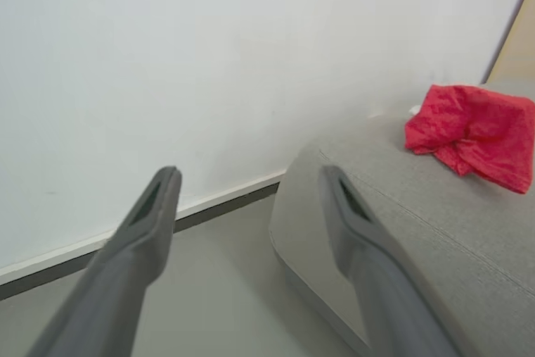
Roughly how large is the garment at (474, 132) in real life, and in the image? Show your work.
Actual span ≈ 11.9 cm
Edge pixels: (461, 175), (487, 90)
Span in the image = √((487 − 461)² + (175 − 90)²) = 89 px
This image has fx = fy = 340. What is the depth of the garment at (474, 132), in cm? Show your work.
Depth = focal length × actual span / span in the image = 340 × 11.9 / 89 = 45.5 cm
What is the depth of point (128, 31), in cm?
52.8
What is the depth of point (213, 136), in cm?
74.0
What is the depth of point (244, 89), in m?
0.726
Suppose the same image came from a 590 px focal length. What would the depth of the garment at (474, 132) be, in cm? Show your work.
Depth = focal length × actual span / span in the image = 590 × 11.9 / 89 = 78.9 cm
